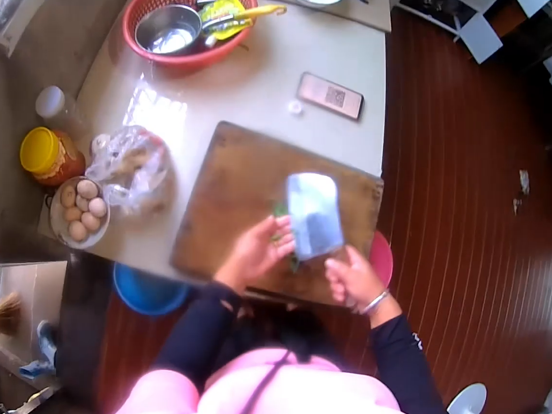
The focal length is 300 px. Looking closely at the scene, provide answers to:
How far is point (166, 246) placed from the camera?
0.62 metres

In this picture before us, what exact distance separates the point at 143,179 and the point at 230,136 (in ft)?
0.64

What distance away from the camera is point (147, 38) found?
603 mm

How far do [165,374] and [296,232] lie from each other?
299mm

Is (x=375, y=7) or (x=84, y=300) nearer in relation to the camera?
(x=375, y=7)

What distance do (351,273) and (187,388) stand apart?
0.29 m

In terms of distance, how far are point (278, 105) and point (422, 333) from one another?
1394 millimetres

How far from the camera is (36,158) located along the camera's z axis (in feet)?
1.43

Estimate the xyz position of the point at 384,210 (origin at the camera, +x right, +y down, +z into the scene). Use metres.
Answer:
(0.552, 0.020, 1.436)

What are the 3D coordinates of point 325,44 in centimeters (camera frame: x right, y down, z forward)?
(13.7, -41.8, 68.2)

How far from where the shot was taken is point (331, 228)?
48.0 cm

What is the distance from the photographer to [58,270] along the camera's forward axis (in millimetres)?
1212

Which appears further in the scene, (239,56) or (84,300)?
(84,300)

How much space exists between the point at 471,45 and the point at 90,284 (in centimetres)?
269.7

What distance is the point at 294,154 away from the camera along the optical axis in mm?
599

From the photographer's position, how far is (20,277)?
1248 millimetres

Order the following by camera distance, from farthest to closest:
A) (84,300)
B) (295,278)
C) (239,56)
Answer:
(84,300) > (239,56) > (295,278)

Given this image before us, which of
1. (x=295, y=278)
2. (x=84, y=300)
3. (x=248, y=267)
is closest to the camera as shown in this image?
(x=248, y=267)

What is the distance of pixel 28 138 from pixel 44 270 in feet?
3.92

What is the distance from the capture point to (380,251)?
3.232 feet

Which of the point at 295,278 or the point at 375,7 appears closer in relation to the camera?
the point at 295,278

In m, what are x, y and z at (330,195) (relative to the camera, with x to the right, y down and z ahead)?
(0.089, -0.019, 0.484)

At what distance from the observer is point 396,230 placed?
141.3 centimetres
